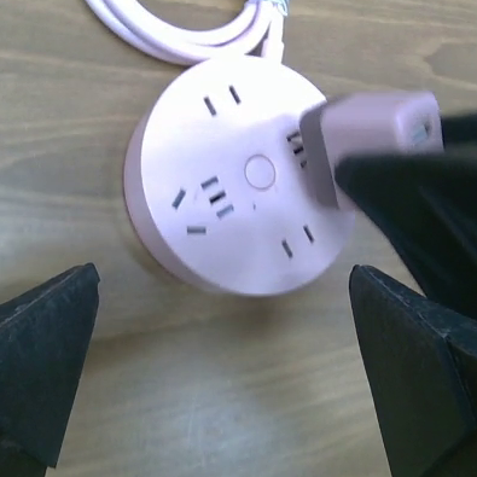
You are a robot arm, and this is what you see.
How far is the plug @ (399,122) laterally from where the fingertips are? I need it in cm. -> right by 5.6 centimeters
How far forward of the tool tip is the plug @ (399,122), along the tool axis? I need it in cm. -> 3.9 centimeters
